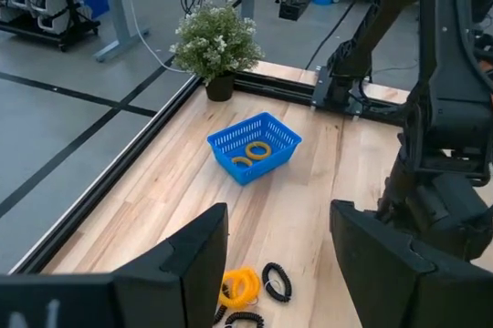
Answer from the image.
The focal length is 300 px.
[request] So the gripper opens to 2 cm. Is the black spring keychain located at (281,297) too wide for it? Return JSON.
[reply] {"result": true}
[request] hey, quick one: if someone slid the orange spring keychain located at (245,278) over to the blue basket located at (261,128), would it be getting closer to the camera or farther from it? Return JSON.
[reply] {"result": "farther"}
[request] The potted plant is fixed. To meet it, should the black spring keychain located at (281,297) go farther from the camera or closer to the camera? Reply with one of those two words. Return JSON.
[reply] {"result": "farther"}
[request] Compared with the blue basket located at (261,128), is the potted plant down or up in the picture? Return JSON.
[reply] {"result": "up"}
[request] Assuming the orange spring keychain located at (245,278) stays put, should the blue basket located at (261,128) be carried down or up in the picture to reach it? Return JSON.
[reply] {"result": "down"}
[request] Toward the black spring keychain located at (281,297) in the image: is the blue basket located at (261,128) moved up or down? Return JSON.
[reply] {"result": "down"}
